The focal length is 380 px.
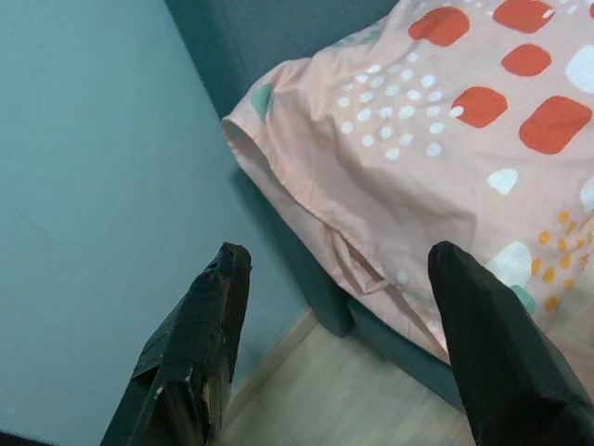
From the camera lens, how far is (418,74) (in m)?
0.391

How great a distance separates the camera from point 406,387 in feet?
2.595

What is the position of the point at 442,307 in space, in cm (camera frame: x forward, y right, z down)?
(10.1, 3.7, 2.2)

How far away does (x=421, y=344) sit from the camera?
1.415 ft

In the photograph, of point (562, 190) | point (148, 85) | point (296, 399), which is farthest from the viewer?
point (296, 399)

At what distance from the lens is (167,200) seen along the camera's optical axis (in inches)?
19.26

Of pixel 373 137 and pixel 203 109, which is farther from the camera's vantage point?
pixel 203 109

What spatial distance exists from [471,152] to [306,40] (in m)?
0.218

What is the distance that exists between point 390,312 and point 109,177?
14.11 inches

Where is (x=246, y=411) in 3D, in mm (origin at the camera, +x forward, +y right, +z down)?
(826, -119, 407)

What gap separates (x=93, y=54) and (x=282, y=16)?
0.191m

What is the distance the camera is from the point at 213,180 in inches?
20.73

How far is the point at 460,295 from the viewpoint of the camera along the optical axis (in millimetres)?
89

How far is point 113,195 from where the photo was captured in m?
0.437

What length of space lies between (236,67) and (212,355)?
0.374 metres

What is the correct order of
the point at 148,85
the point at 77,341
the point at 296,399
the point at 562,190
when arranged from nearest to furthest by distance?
the point at 562,190 < the point at 148,85 < the point at 77,341 < the point at 296,399

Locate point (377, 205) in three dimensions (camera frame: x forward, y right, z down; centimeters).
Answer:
(40.4, 8.1, -1.9)

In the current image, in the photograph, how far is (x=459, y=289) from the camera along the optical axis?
3.53 inches

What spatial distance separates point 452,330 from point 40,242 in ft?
1.442

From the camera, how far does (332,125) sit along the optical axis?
0.382 meters

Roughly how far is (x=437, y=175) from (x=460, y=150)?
0.031 metres

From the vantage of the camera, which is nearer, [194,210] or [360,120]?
[360,120]
